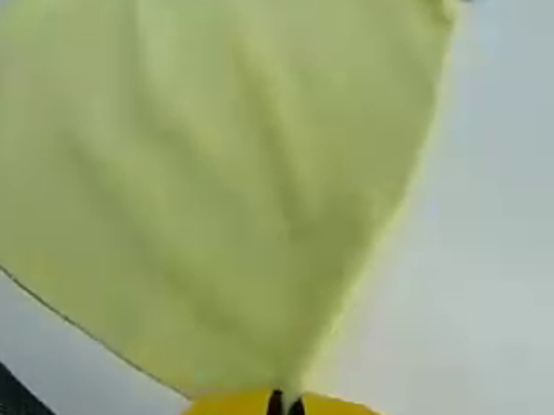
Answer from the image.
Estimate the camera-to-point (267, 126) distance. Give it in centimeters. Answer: 16.3 centimeters
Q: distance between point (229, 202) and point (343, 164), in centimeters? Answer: 4.6 centimeters
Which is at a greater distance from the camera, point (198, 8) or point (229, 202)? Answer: point (198, 8)
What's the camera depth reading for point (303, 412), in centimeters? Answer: 9.4 centimeters
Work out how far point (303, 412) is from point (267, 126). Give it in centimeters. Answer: 11.1 centimeters
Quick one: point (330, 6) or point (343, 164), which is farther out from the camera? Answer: point (330, 6)
